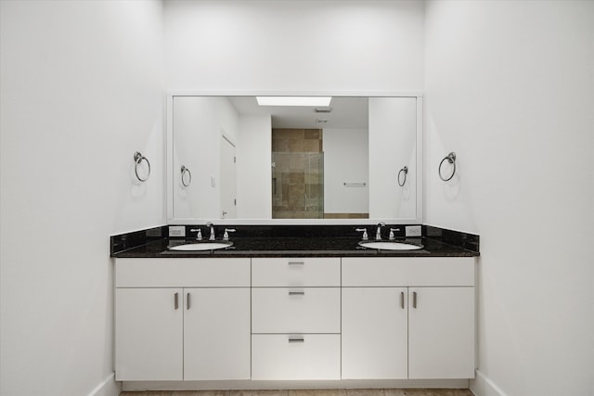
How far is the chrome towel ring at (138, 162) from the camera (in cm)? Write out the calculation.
Opposite edges: (140, 152), (142, 182)
Actual size ≈ 20.1 cm
Size in pixels = √((142 - 140)² + (182 - 152)²) = 30 px
Focal length ≈ 320 px
Depth = focal length · actual size / size in pixels = 320 · 20.1 / 30 = 214.4 cm
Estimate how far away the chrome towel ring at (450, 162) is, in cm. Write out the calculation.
Opposite edges: (449, 153), (449, 181)
Actual size ≈ 19.0 cm
Size in pixels = 181 - 153 = 28 px
Depth = focal length · actual size / size in pixels = 320 · 19.0 / 28 = 217.1 cm
